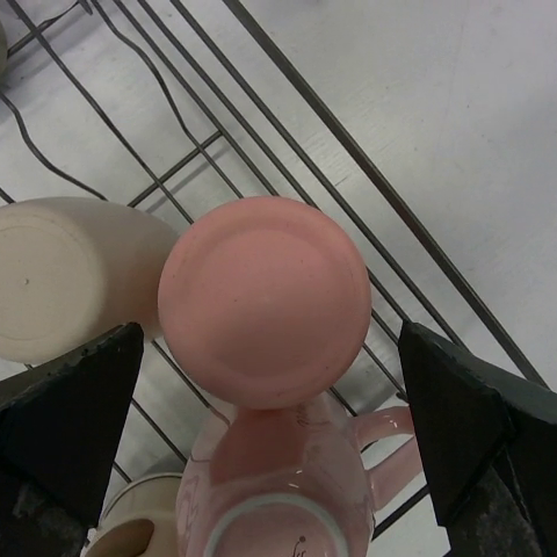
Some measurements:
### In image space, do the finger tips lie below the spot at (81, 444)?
No

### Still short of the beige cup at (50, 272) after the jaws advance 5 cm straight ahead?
No

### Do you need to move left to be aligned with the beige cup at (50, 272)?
Yes

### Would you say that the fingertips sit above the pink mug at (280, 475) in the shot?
Yes

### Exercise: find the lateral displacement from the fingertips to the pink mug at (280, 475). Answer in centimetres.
Right by 0.4 cm

